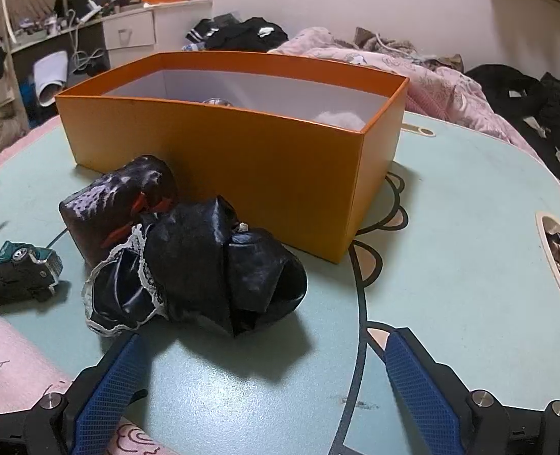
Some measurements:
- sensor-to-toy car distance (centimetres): 11
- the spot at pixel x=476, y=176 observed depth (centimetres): 22
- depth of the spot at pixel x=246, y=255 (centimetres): 10
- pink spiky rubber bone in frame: False.
